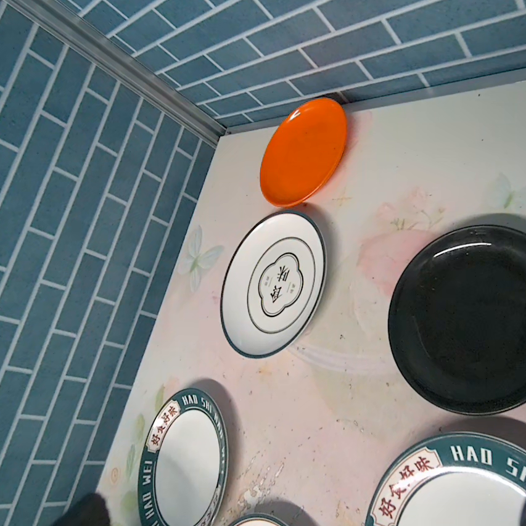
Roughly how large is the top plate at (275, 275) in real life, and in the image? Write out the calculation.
Real size ≈ 18.0 cm
Opposite edges: (249, 357), (297, 212)
Size in pixels = sqrt((297 - 249)^2 + (357 - 212)^2) = 153 px
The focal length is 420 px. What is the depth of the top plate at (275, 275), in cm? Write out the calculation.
Depth = focal length * real size / size in pixels = 420 * 18.0 / 153 = 49.4 cm
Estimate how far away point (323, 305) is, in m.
0.48
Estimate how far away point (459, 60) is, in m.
0.45
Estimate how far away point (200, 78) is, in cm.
66.4
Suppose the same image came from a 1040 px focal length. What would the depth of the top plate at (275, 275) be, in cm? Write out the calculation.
Depth = focal length * real size / size in pixels = 1040 * 18.0 / 153 = 122.4 cm
